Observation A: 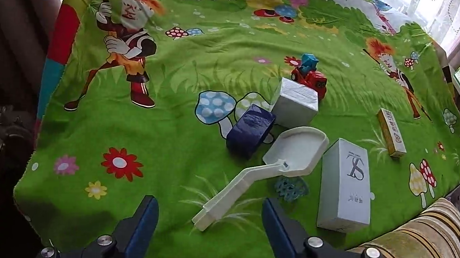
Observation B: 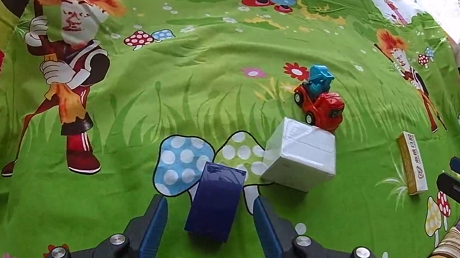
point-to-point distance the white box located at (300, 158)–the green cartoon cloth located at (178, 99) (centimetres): 11.6
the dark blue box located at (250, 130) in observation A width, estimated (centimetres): 2.9
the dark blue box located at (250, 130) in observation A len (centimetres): 5.3
